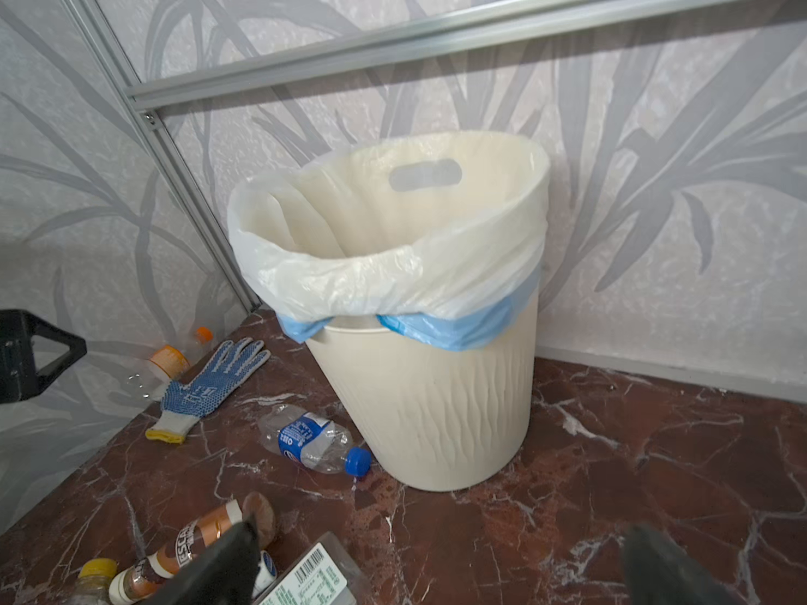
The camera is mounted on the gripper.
Query: Measure the width of the bottle near column 305, row 437 from the image.
Result: 6.1 cm
